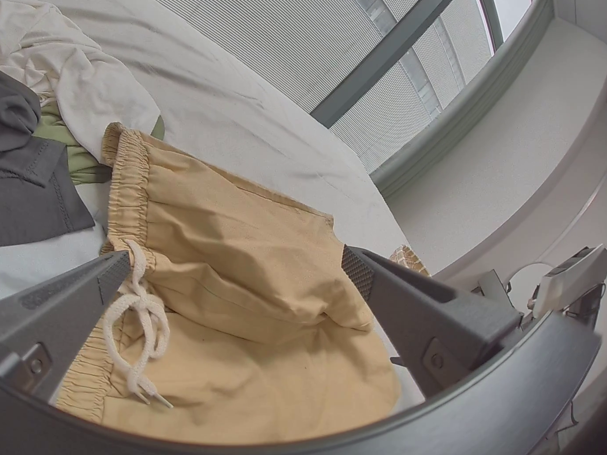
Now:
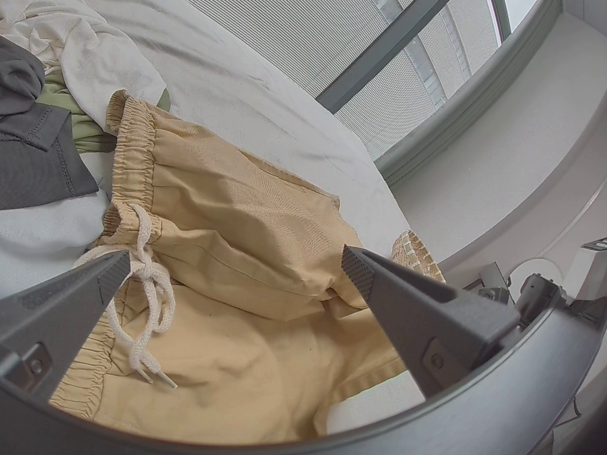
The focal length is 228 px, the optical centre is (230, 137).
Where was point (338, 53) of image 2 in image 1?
[332, 68]
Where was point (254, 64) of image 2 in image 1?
[249, 82]
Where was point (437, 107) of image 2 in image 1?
[431, 118]
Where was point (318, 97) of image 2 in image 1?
[313, 112]
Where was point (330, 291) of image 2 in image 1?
[321, 316]
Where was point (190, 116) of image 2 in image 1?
[183, 142]
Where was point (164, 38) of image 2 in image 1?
[159, 60]
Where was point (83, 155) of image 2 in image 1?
[79, 187]
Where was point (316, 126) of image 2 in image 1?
[311, 143]
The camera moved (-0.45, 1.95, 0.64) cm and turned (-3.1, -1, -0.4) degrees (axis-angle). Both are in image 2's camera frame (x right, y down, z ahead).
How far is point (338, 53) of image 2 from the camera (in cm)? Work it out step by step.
Match in image 1: (332, 68)
Lens distortion: too large to triangulate
Depth by eye ≈ 126.4 cm
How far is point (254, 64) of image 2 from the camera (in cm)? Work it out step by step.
Match in image 1: (249, 82)
Lens distortion: small
With the camera's turn undone = (249, 82) rotated by (3.1, 1, 0.4) degrees = (254, 69)
Parallax in y = 69 - 64 = 5 px, too small to triangulate
Depth by eye ≈ 84.2 cm
